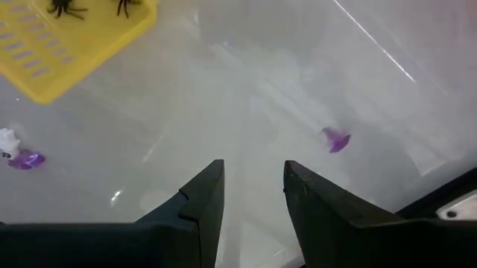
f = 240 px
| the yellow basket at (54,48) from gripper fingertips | 18.9 cm |
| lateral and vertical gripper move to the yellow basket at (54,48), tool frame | left by 15.2 cm, up by 5.2 cm |
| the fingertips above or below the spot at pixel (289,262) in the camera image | above |
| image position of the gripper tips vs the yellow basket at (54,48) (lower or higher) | lower |
